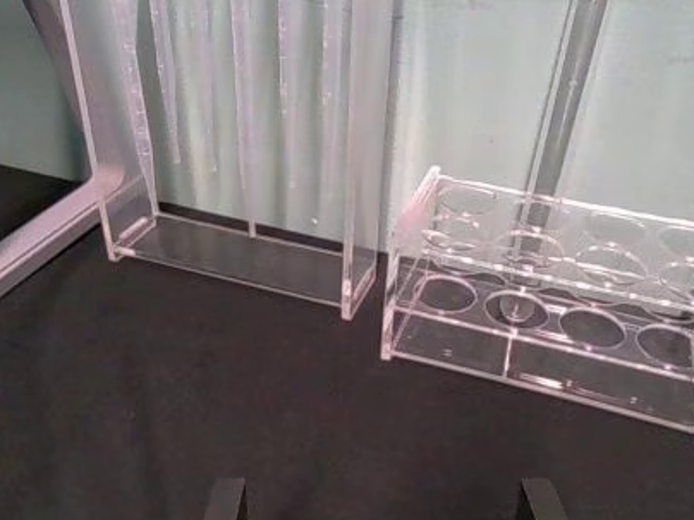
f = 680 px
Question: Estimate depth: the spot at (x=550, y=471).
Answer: It's about 0.281 m away.

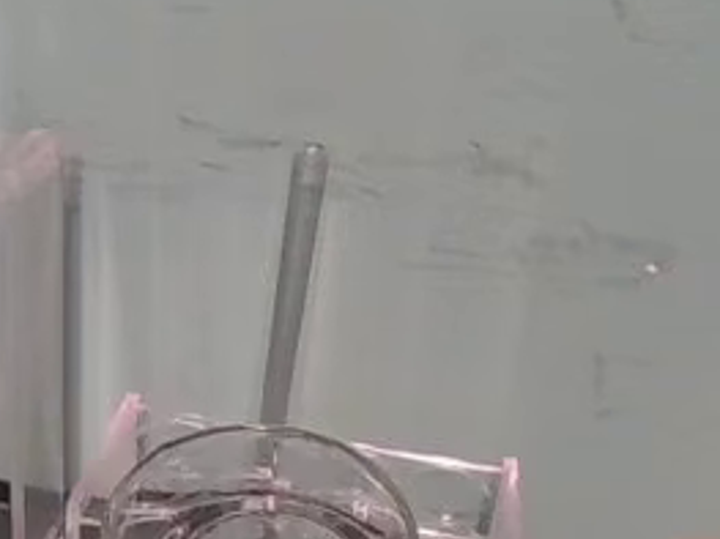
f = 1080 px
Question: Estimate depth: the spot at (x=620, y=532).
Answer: It's about 0.452 m away.

